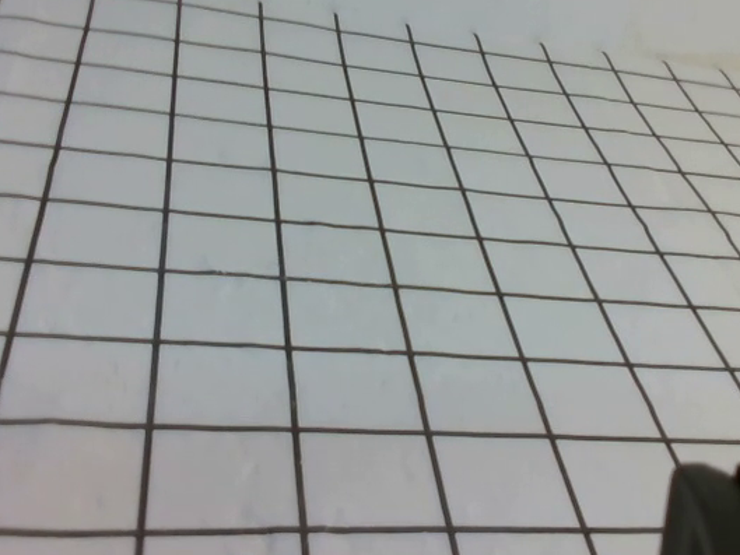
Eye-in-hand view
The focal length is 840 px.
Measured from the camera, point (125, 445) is 25.7 cm away.
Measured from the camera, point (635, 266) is 38.5 cm away.
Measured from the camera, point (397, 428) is 28.6 cm away.
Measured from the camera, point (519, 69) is 50.0 cm away.
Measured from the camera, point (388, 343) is 31.4 cm away.
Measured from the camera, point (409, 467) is 27.5 cm away.
